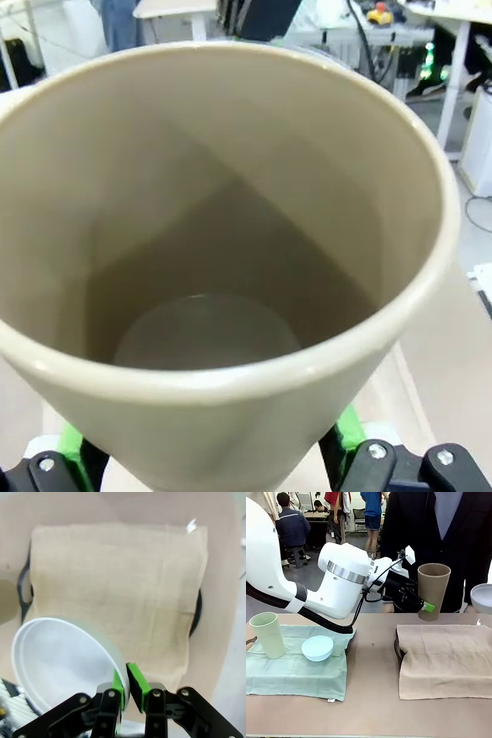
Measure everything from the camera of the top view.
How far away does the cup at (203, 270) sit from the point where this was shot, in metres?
About 0.155 metres
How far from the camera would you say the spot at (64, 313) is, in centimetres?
About 11.5 centimetres
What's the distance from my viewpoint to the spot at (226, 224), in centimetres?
About 14.2 centimetres
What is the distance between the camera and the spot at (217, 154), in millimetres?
About 127 millimetres
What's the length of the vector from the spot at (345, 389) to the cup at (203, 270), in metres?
About 0.096 metres
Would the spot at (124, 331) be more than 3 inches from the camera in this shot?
Yes
